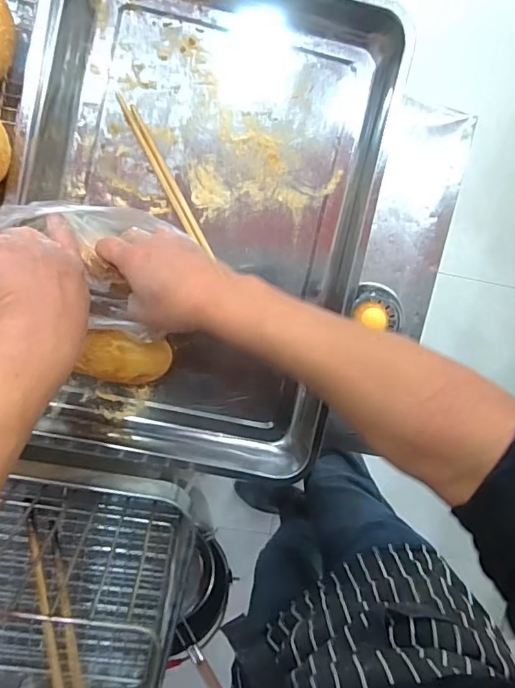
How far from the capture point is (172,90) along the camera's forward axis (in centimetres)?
50.9

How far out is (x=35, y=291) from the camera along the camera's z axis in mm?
353

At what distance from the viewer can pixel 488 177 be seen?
4.414 feet

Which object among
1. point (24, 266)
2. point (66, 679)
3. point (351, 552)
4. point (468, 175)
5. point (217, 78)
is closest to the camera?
point (24, 266)

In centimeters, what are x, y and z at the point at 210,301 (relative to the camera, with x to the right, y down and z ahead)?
(-3.7, -3.4, 39.4)

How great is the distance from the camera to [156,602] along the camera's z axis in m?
0.559

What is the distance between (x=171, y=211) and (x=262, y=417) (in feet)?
0.791

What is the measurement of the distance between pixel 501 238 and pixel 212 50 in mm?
1150

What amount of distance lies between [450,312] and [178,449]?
1.098m

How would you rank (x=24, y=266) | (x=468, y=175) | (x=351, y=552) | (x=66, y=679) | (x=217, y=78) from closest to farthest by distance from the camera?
1. (x=24, y=266)
2. (x=66, y=679)
3. (x=217, y=78)
4. (x=351, y=552)
5. (x=468, y=175)

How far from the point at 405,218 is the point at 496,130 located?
3.383ft

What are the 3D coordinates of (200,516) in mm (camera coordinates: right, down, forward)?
(-150, 455, 1371)

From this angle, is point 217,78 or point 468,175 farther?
point 468,175

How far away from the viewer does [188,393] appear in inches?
21.71

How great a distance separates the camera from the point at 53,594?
20.38 inches

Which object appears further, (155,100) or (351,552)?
(351,552)

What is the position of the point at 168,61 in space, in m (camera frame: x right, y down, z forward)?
(-0.091, -0.289, 0.506)

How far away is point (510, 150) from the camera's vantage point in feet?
4.335

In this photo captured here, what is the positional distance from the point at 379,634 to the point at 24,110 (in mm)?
623

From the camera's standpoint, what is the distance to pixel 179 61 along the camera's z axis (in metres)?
0.506

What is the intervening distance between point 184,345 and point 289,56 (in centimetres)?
31.7

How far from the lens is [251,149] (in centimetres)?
51.6
